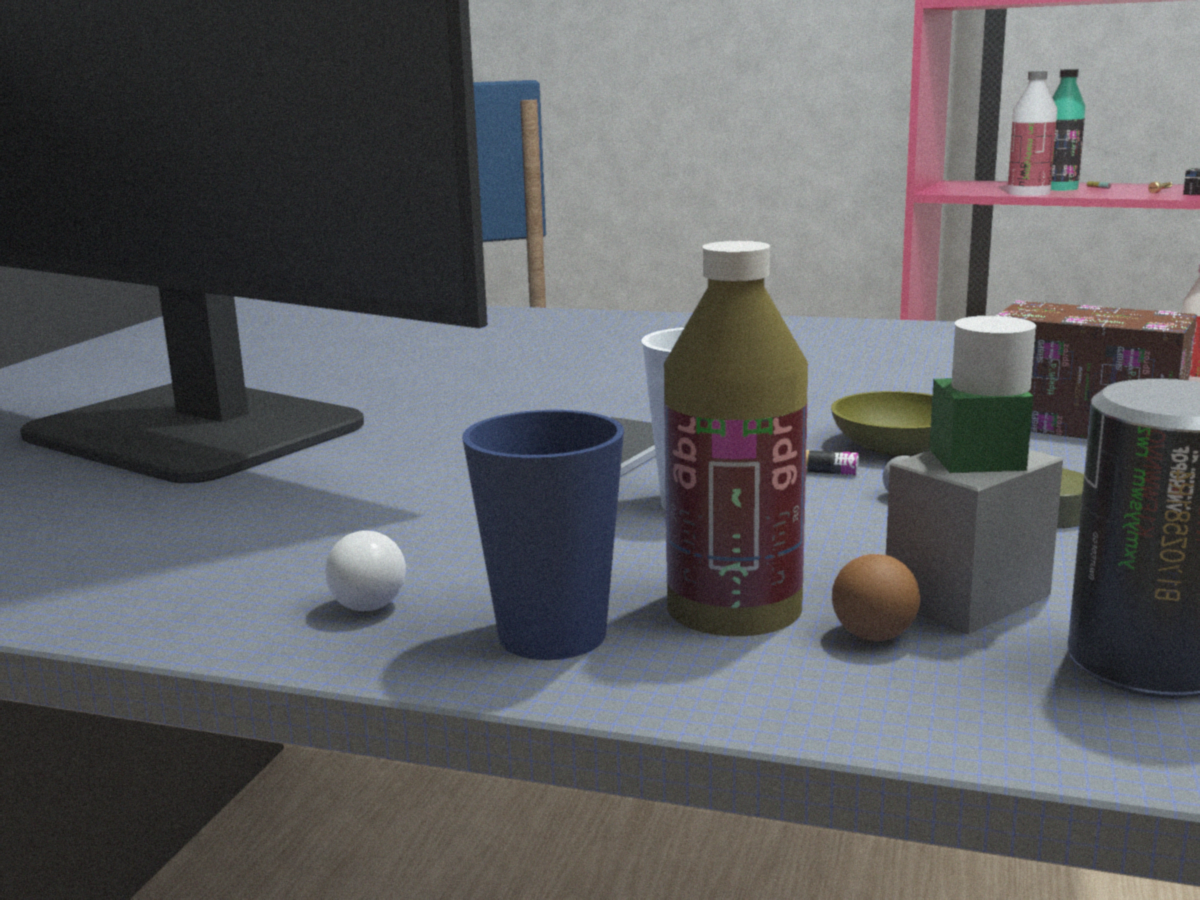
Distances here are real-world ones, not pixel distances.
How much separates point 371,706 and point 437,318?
0.28 m

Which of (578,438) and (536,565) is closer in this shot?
(536,565)

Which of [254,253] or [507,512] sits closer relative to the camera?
[507,512]

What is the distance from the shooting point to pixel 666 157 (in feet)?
12.66

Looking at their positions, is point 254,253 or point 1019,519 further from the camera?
point 254,253

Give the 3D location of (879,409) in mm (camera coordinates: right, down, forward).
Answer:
(199, -29, 870)

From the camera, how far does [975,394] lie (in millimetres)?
561

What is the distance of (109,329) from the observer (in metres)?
1.28

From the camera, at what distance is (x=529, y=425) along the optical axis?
58.2 centimetres

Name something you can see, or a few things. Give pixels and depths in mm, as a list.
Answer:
- block (974, 536): 552 mm
- monitor (238, 193): 814 mm

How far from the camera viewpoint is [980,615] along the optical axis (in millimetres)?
570

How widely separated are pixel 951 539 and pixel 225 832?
1186mm

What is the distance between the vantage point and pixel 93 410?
951mm

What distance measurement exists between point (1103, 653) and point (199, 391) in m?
0.66

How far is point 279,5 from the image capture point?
74.5 cm

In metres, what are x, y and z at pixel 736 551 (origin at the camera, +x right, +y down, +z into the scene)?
(0.063, 0.047, 0.560)

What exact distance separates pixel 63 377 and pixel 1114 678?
0.93 m

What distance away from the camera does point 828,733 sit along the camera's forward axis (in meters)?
0.49
